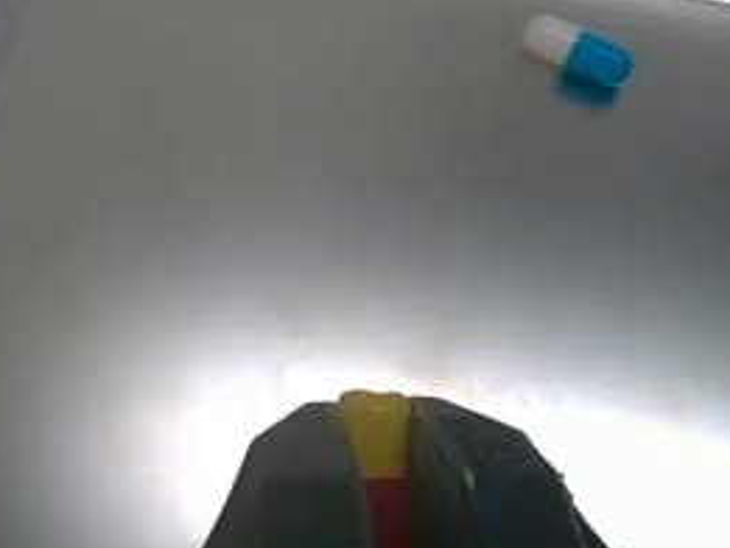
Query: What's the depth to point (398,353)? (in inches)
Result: Close to 6.9 in.
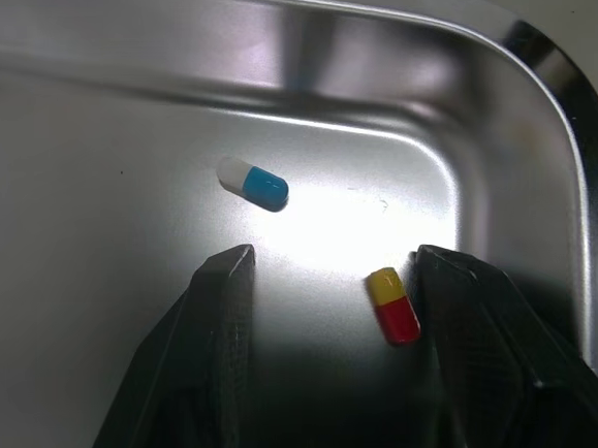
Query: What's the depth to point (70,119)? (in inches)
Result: Close to 4.4 in.
